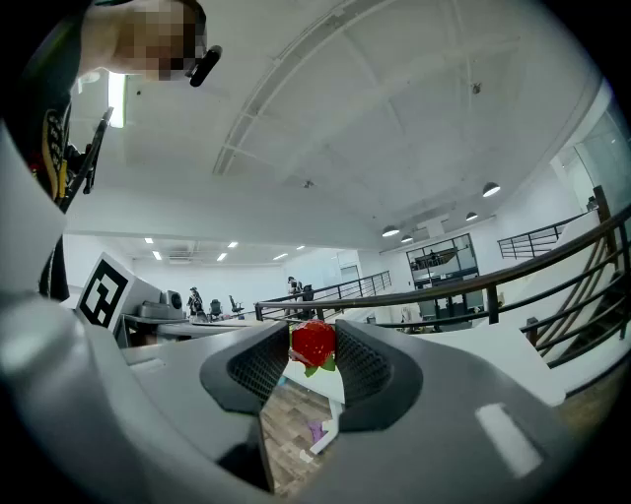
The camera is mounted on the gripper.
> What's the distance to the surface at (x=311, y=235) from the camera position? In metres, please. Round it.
3.8
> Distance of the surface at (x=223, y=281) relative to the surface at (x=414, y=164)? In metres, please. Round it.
9.1
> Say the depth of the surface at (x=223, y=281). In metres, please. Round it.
6.8
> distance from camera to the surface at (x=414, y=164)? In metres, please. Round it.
3.3
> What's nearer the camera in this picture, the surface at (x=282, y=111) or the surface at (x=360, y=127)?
surface at (x=282, y=111)
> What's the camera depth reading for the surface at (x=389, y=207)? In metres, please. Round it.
5.3
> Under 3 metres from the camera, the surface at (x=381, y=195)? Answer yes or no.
no
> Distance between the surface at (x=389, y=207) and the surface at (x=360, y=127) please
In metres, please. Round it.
3.6
